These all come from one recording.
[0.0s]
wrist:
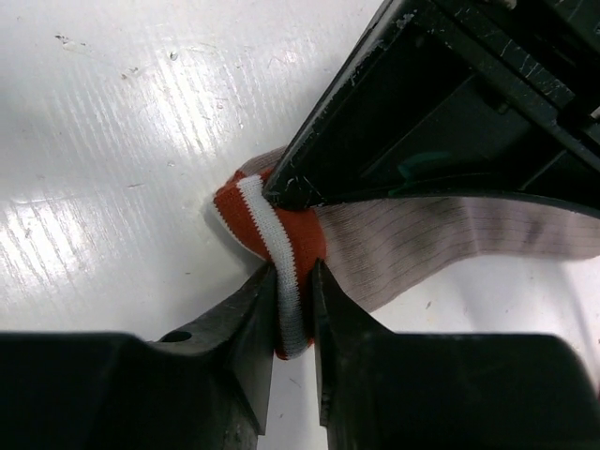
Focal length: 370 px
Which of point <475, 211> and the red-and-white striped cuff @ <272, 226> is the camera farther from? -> point <475, 211>
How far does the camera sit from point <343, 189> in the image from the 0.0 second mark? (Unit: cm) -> 13.1
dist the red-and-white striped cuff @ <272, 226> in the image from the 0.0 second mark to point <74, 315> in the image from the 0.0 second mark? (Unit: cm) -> 7.5
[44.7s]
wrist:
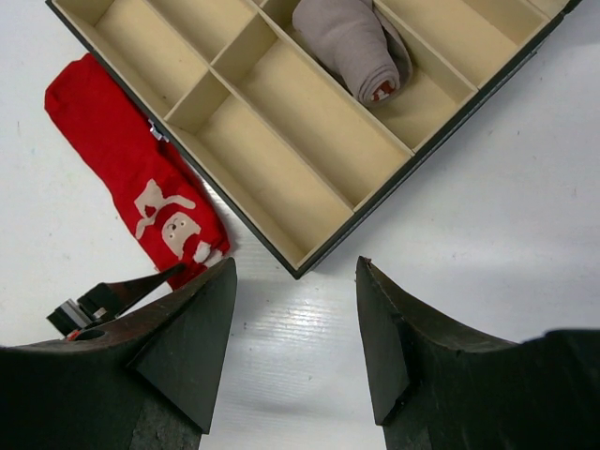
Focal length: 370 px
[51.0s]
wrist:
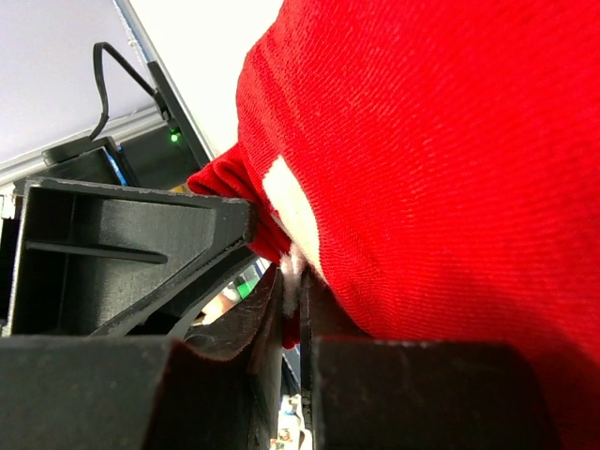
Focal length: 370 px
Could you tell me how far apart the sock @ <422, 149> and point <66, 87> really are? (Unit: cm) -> 68.6
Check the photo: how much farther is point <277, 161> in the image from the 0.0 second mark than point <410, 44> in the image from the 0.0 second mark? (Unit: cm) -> 5.7
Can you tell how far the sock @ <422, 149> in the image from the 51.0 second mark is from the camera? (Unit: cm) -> 6.5
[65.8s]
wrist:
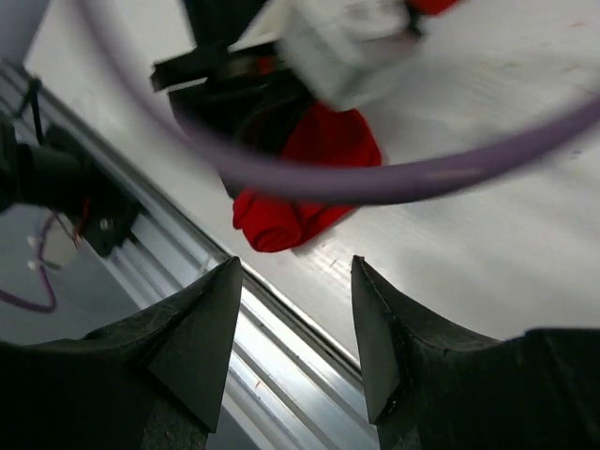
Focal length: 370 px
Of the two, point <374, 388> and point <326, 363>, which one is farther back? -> point <326, 363>
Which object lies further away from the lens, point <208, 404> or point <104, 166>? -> point <104, 166>
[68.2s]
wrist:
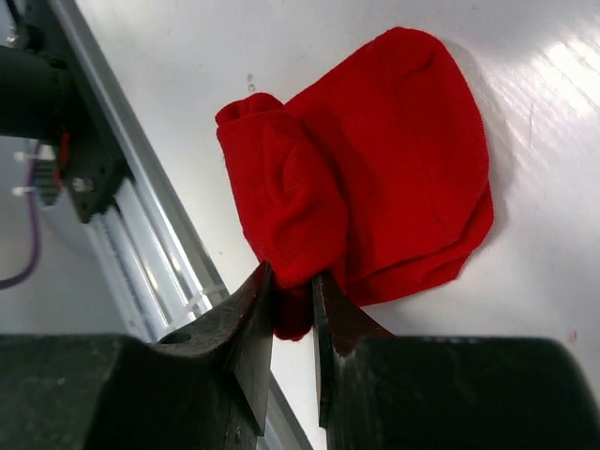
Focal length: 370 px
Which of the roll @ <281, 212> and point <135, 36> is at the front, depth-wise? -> roll @ <281, 212>
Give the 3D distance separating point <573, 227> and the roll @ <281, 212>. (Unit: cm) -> 8.8
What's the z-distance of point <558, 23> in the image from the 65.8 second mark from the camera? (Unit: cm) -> 21.8
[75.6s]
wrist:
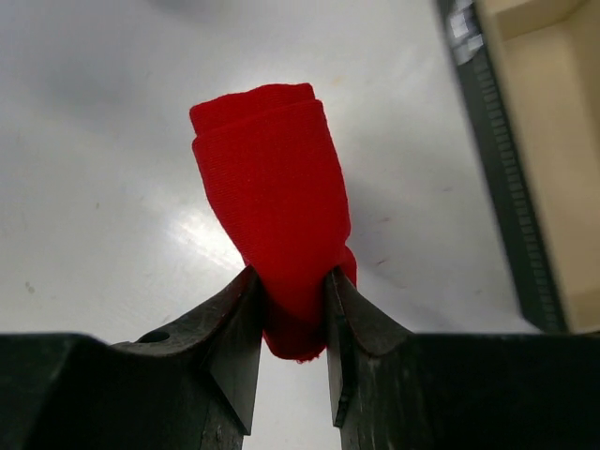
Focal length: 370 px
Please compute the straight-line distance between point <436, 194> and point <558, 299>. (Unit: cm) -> 8.4
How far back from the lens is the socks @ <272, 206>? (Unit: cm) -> 11.2
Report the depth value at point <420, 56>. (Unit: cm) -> 21.9
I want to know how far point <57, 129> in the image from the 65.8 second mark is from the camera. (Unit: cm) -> 45.5
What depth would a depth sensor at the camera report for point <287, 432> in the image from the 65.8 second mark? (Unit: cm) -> 26.6
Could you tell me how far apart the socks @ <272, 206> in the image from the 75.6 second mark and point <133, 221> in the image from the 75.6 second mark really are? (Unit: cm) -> 17.7
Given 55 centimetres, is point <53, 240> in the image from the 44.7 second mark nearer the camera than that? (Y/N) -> Y
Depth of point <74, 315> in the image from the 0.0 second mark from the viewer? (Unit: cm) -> 12.6
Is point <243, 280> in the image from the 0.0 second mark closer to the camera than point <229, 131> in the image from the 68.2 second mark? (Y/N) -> N
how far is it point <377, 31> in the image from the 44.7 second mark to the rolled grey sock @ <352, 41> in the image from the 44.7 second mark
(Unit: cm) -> 2.0
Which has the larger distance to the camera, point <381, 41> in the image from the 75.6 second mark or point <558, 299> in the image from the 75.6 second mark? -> point <381, 41> in the image from the 75.6 second mark
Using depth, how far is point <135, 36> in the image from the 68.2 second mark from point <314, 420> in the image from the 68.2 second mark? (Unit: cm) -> 25.0
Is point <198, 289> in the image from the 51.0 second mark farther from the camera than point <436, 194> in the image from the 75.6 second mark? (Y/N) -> N
